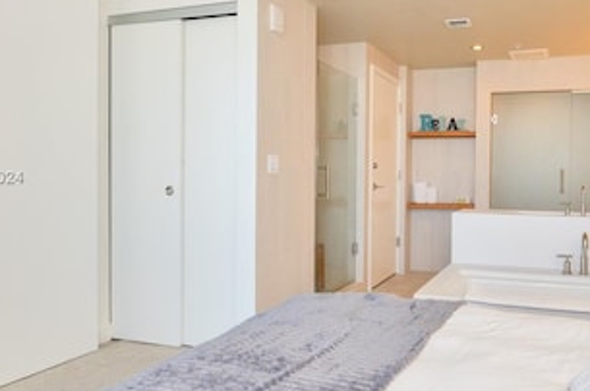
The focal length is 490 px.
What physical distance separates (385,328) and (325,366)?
0.37m

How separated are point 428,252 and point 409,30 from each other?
2.53 m

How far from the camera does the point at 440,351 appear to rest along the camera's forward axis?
4.50 feet

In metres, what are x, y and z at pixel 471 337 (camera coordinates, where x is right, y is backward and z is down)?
(0.56, -1.46, 0.44)

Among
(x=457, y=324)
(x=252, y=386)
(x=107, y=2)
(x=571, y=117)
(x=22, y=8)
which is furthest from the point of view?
(x=571, y=117)

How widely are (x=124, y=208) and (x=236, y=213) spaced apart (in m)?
0.81

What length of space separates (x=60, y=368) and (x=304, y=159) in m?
1.83

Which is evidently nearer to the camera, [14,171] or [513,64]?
[14,171]

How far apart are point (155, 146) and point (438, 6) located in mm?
2108

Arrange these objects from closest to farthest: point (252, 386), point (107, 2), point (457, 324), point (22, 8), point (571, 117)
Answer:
point (252, 386), point (457, 324), point (22, 8), point (107, 2), point (571, 117)

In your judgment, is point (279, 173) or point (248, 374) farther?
point (279, 173)

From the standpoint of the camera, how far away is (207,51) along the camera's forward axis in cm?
314

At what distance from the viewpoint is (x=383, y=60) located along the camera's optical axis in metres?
4.75

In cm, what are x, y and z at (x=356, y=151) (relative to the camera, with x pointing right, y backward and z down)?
(61, -446, -40)

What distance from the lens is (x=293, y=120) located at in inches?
129

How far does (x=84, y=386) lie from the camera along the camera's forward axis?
9.08 ft

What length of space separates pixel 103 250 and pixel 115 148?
25.9 inches

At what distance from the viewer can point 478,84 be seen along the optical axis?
4762 millimetres

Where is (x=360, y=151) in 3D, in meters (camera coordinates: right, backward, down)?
(0.64, -4.46, -0.40)

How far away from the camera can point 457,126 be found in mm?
5171

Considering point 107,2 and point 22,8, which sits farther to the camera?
point 107,2

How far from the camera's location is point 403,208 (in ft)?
17.2

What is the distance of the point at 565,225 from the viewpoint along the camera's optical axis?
2962mm
